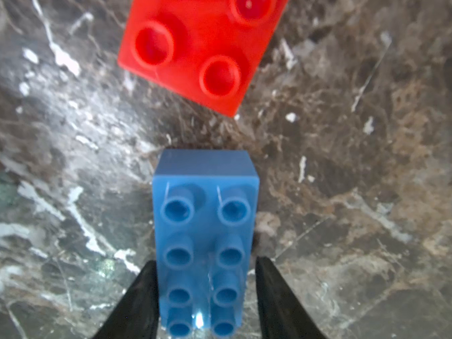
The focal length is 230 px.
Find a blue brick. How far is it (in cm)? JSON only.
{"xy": [205, 183], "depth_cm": 6.7}
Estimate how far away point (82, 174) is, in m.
0.085
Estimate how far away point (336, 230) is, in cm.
9.9
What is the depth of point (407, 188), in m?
0.093
